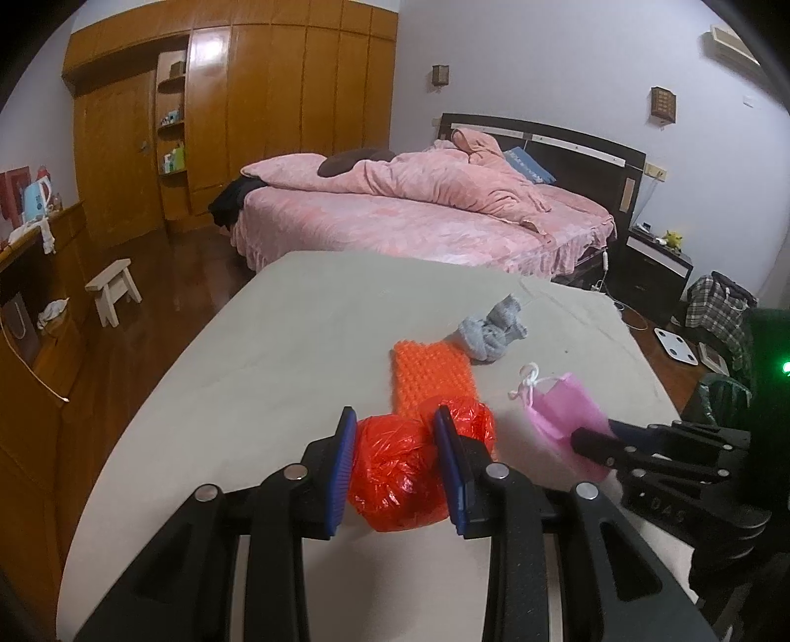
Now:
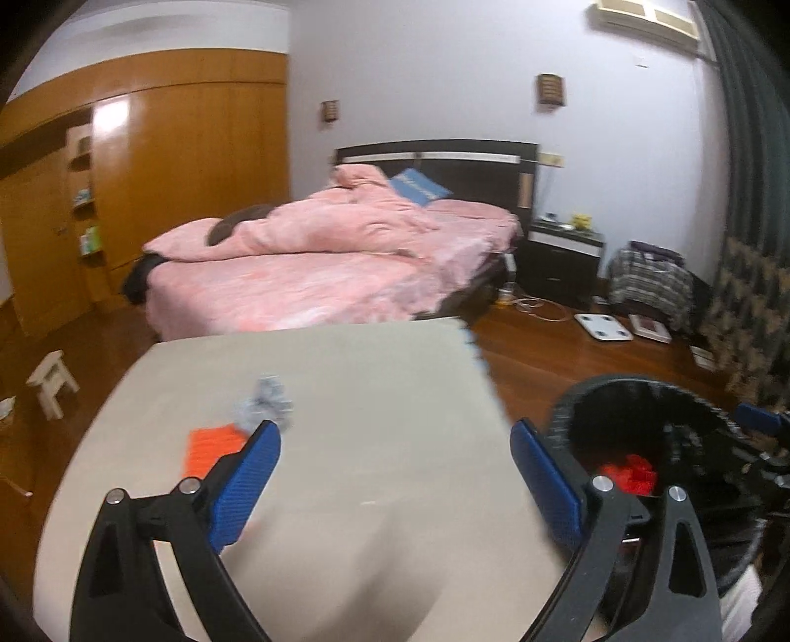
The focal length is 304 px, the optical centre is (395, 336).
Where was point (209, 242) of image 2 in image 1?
[320, 173]
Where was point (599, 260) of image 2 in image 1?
[685, 281]
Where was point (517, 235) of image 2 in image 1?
[613, 236]
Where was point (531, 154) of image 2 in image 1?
[638, 162]
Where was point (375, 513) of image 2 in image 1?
hidden
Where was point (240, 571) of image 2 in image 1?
hidden
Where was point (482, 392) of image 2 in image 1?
[646, 360]
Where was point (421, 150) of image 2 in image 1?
[531, 132]
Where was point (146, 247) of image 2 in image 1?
[244, 170]
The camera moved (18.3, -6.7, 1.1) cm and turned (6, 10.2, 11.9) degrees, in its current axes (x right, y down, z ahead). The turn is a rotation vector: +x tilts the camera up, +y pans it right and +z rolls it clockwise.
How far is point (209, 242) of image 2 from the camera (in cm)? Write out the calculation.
Same point in image 1: (320, 173)
Lens distortion: too large to triangulate
Depth by eye ≈ 112.8 cm
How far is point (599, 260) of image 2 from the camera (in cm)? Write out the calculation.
Same point in image 1: (685, 281)
Lens distortion: too large to triangulate
Depth by eye ≈ 144.8 cm
